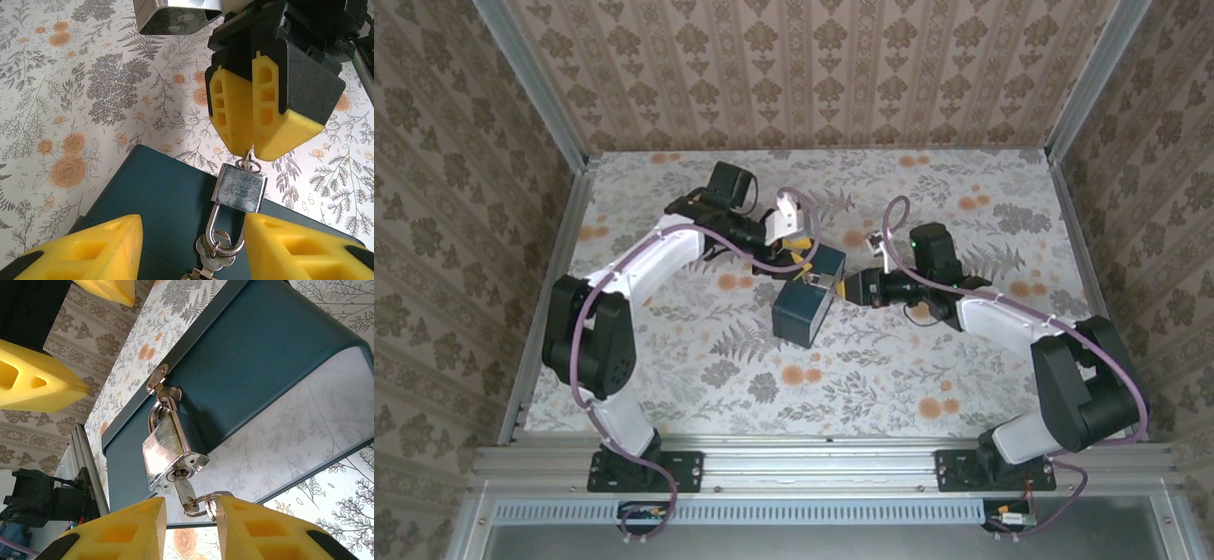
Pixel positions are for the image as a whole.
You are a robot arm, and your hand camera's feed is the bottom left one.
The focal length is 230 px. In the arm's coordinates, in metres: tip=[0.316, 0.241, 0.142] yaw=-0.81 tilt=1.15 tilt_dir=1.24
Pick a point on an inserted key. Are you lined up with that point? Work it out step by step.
Inserted key: pixel (185, 491)
Where the gripper would land if it went straight down: (191, 506)
Gap right in the picture ≈ 0.000 m
Gap up in the picture ≈ 0.006 m
Picture right, in the arm's axes = (cos(yaw), sin(yaw)) = (cos(-0.81), sin(-0.81)) = (0.689, -0.724)
Picture up, in the arm's axes = (-sin(yaw), cos(yaw)) = (0.724, 0.689)
Move = gap right × picture right + gap up × picture up = 0.000 × (0.689, -0.724) + 0.006 × (0.724, 0.689) = (0.004, 0.004) m
New position = tip + move = (0.316, 0.241) + (0.004, 0.004) = (0.320, 0.245) m
Length of the move = √(0.004² + 0.004²) = 0.006 m
Lined up (within 0.02 m)? 0.006 < 0.02, so yes
